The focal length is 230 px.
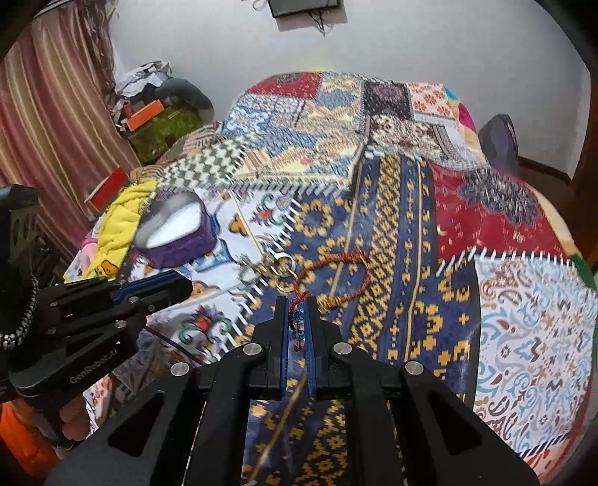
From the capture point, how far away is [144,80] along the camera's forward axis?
3.434 feet

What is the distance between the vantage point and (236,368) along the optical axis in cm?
6.8

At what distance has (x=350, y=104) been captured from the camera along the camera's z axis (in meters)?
0.539

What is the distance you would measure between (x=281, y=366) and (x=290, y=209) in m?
0.201

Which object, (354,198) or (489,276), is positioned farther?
(354,198)

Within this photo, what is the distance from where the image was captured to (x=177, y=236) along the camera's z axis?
23.4 centimetres

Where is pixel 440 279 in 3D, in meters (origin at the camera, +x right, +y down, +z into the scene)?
(0.114, 0.025, 0.150)

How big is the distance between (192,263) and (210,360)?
11.0 cm

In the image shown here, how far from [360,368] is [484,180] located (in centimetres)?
25.6

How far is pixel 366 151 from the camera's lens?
277mm

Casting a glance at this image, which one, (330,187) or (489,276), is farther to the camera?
(330,187)

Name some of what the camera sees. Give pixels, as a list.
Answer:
- rings [279, 267]
- purple box [179, 232]
- striped curtain [56, 112]
- beaded bracelet [348, 277]

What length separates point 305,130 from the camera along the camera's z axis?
0.397 metres

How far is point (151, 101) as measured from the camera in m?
1.129

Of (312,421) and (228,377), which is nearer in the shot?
(228,377)

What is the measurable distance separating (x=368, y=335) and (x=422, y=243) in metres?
0.101

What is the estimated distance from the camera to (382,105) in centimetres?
51.3

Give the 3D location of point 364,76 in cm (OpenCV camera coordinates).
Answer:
(25.0, -58.5, 60.3)
